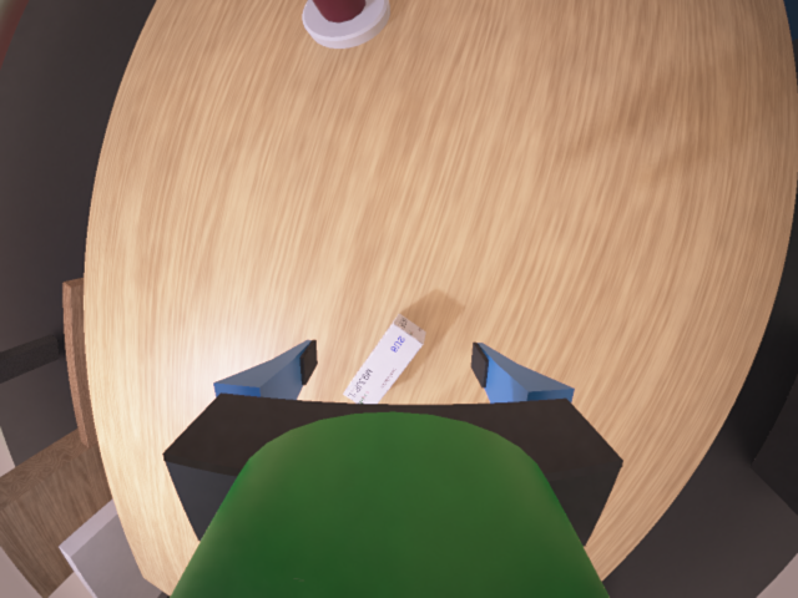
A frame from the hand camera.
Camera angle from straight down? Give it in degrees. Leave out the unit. 13
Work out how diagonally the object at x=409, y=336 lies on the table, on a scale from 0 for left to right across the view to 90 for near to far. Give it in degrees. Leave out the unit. 56
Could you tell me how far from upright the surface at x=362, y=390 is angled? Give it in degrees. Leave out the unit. 90
